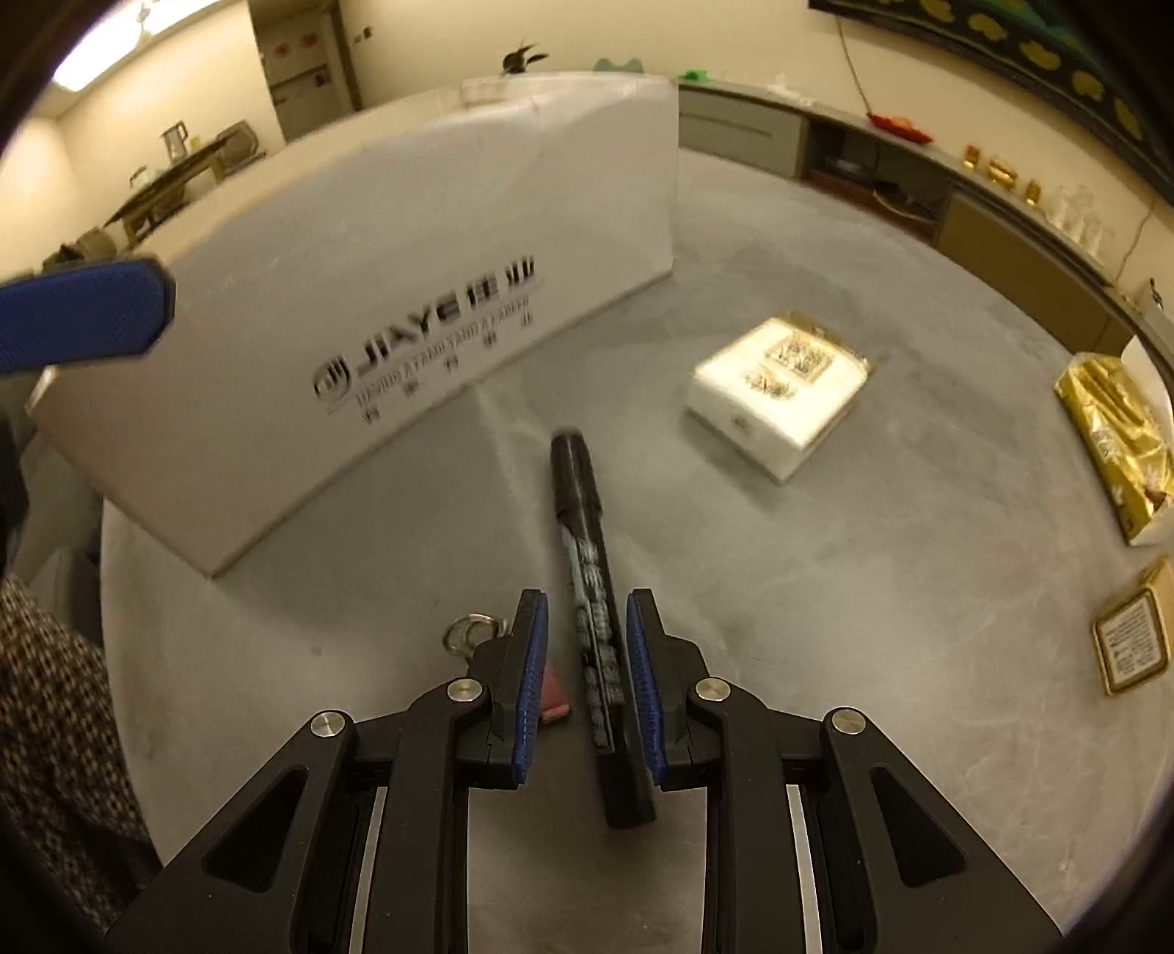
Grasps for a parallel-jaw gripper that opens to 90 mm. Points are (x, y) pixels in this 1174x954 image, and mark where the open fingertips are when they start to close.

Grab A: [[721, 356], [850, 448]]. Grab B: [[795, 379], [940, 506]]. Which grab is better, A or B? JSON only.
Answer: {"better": "A", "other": "finger_hits_object"}

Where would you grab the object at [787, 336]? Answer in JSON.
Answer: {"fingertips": [[723, 339], [871, 448]]}

